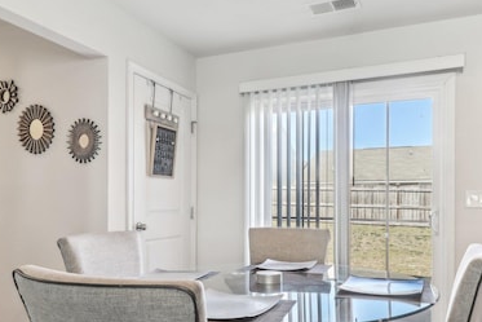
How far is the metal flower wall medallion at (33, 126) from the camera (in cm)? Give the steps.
Endpoints: (36, 103), (36, 155)
True size ≈ 38.0 cm
Size in the image = 155 − 103 = 52 px
Focal length ≈ 410 px
Distance = focal length × true size / size in the image = 410 × 38.0 / 52 = 299.6 cm
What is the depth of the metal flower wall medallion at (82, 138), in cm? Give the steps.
Endpoints: (84, 117), (84, 164)
True size ≈ 32.0 cm
Size in the image = 164 − 117 = 47 px
Distance = focal length × true size / size in the image = 410 × 32.0 / 47 = 279.1 cm
